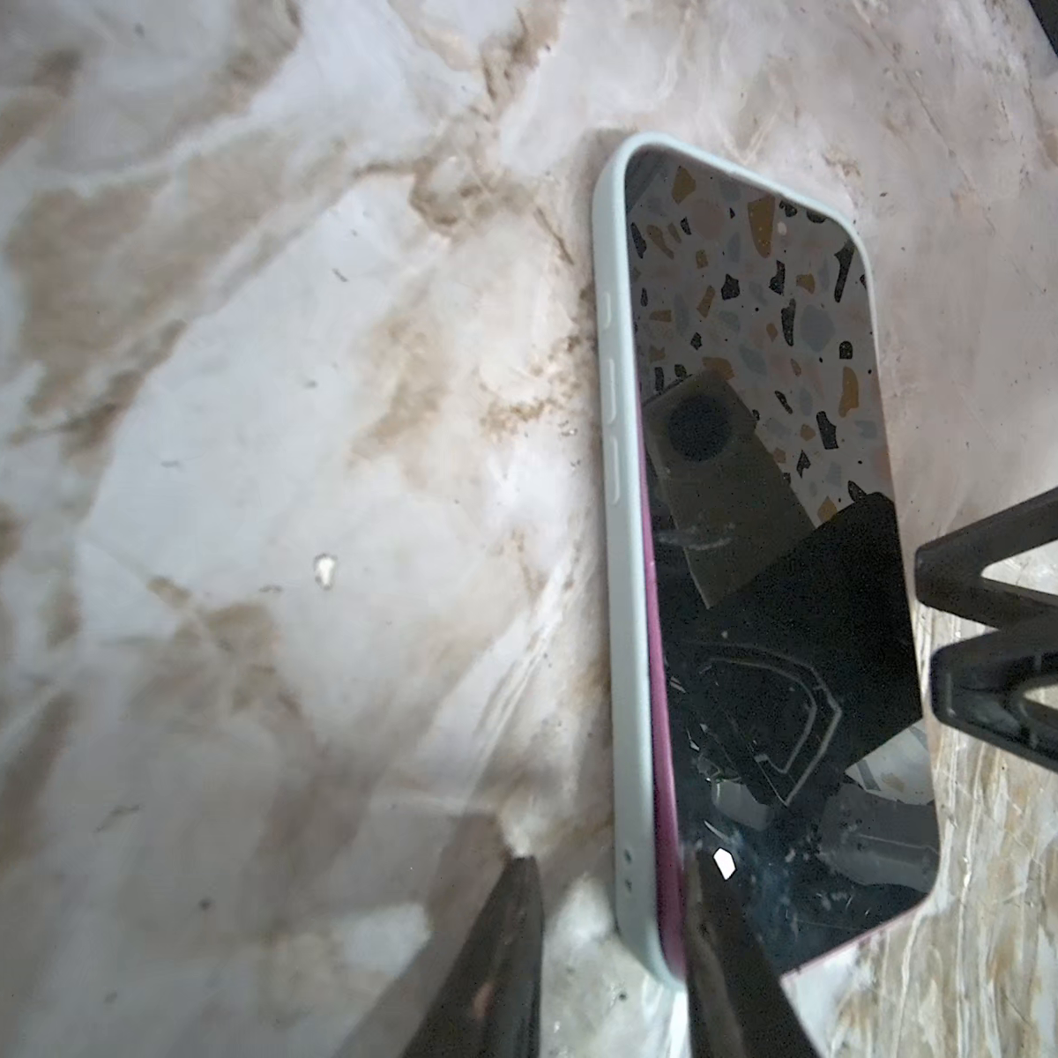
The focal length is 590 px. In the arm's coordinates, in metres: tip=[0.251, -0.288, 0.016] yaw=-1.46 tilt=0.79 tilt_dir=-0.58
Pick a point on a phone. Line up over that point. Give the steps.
Phone: at (769, 729)
Where the gripper would land: (571, 874)
Gap right in the image ≈ 0.038 m
Gap up in the image ≈ 0.022 m
Image right, in the arm's axes = (cos(yaw), sin(yaw)) = (cos(-1.46), sin(-1.46)) = (0.111, -0.994)
Image up, in the arm's axes = (-sin(yaw), cos(yaw)) = (0.994, 0.111)
Move = gap right * image right + gap up * image up = 0.038 * (0.111, -0.994) + 0.022 * (0.994, 0.111) = (0.026, -0.035) m
Goal = tip + move = (0.251, -0.288) + (0.026, -0.035) = (0.277, -0.323) m
Length of the move = sqrt(0.026^2 + (-0.035)^2) = 0.044 m
Already lined up (within 0.02 m)? 0.044 >= 0.02, so no
